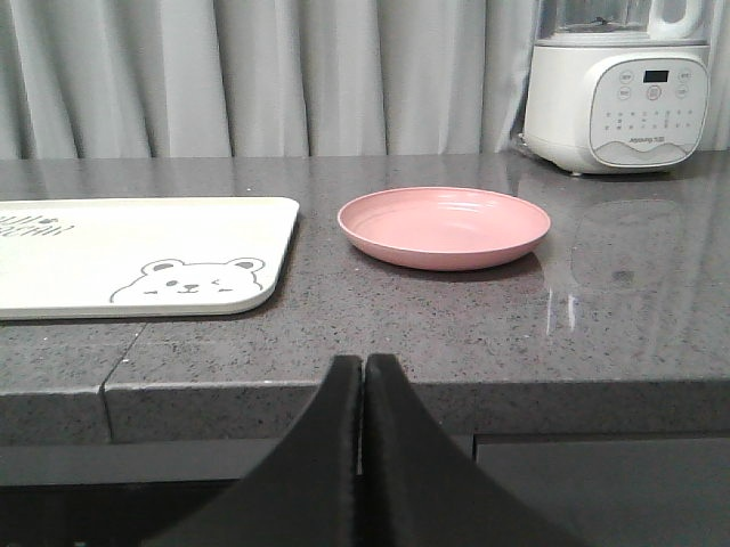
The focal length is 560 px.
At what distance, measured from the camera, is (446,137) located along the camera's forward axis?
0.921m

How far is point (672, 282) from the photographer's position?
457mm

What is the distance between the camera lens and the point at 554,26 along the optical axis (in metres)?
0.836

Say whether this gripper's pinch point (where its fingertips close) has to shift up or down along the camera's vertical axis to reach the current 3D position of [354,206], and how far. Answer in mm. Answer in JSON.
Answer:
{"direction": "up", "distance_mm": 80}

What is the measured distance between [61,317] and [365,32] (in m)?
0.624

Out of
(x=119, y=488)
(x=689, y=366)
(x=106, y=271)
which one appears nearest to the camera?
(x=689, y=366)

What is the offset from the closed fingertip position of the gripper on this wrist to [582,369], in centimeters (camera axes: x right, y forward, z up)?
(13.3, 22.5, -3.9)

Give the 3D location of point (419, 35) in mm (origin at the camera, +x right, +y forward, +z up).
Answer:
(87, 876, 340)

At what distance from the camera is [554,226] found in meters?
0.578

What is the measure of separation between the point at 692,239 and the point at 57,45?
2.969ft

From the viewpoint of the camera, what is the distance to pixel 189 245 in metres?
0.534

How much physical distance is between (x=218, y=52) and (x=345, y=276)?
54.8 cm

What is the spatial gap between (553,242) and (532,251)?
0.035m

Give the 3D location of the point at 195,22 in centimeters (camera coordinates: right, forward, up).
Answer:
(-24.8, 84.5, 34.7)

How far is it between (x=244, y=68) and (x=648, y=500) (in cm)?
78.1

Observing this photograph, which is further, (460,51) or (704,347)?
(460,51)

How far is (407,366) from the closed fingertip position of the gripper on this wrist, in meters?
0.234

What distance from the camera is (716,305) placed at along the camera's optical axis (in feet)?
1.367

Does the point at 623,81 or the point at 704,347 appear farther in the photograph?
the point at 623,81

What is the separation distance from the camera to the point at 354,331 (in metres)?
0.389

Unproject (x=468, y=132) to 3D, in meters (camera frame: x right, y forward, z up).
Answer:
(0.171, 0.919, 0.200)

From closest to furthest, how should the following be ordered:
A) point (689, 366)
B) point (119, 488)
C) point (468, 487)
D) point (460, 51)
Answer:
point (468, 487) < point (689, 366) < point (119, 488) < point (460, 51)

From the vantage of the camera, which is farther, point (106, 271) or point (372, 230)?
point (372, 230)

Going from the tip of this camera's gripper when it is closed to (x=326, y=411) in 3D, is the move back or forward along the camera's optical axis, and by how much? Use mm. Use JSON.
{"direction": "back", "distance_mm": 29}

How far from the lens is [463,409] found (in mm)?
343

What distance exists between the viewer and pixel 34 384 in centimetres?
33.9

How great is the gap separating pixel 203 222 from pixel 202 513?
0.551m
